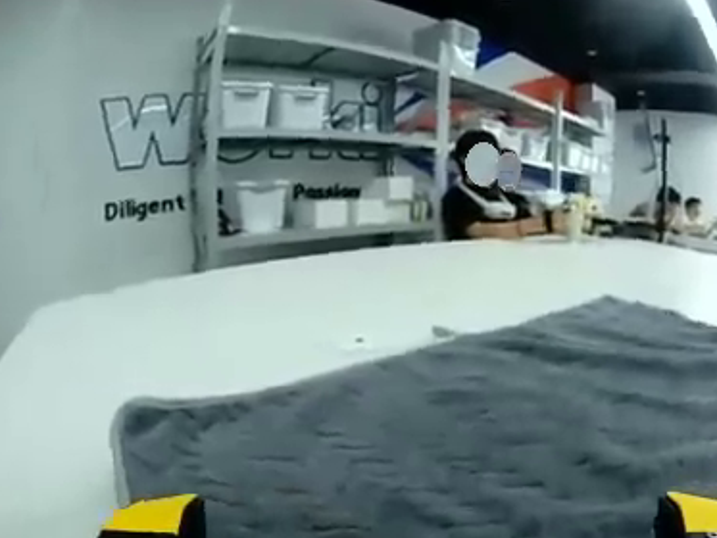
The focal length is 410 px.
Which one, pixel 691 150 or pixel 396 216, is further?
pixel 691 150

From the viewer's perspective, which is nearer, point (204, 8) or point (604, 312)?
point (604, 312)

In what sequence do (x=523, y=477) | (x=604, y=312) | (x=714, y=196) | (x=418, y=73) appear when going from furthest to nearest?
1. (x=714, y=196)
2. (x=418, y=73)
3. (x=604, y=312)
4. (x=523, y=477)

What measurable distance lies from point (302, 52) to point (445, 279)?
211.3 cm

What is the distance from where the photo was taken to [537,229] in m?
1.488

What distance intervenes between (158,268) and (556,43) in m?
4.445

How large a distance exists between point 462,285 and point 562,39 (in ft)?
14.378

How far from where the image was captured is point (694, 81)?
3680 millimetres

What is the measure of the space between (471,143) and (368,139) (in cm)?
74.4

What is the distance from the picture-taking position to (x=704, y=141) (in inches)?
165.91

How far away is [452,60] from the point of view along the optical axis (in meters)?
2.656

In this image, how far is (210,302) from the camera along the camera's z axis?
641 mm

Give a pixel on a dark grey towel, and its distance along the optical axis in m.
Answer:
(462, 458), 0.223 m

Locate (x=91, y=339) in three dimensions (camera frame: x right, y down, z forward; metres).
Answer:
(-0.389, 0.082, 0.488)

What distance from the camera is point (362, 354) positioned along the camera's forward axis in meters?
0.415

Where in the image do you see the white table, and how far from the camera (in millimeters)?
[248,346], 450 millimeters

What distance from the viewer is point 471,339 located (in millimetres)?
428

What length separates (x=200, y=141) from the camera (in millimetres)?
2387

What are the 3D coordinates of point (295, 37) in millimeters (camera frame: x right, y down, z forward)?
(-402, -1301, 2013)
